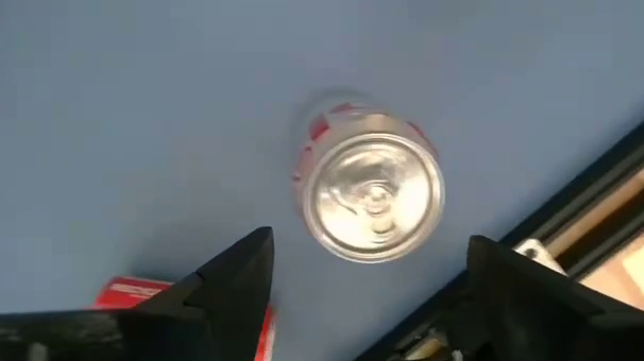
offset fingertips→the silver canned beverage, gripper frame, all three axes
2 millimeters left / 18 millimeters up / 20 millimeters forward
